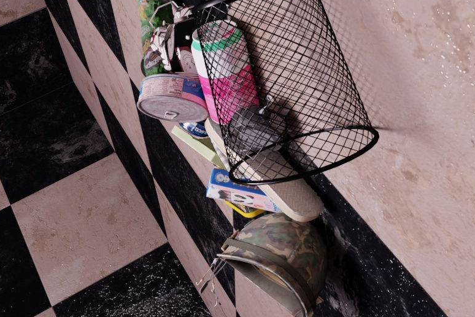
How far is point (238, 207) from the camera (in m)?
1.121
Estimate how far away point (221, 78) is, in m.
0.895
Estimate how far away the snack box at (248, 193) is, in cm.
103.4
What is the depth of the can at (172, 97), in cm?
101.5
